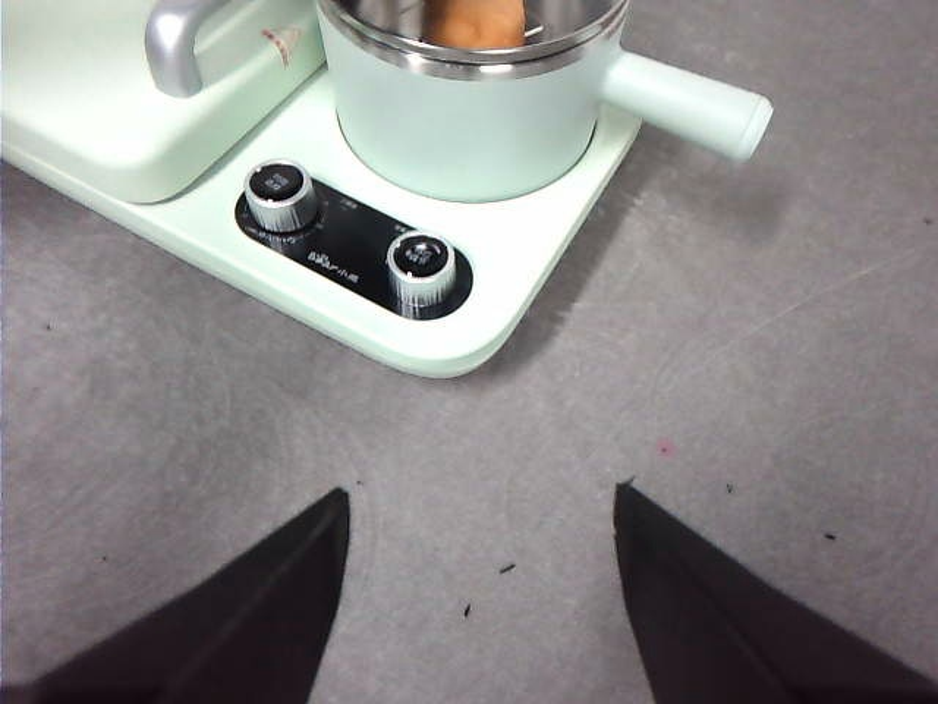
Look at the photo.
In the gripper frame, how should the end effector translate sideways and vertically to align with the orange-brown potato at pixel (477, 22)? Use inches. left 0.1in, up 4.1in
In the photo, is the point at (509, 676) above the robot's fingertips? no
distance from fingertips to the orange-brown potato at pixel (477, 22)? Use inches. 10.6in
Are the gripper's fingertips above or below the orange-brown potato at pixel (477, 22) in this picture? below
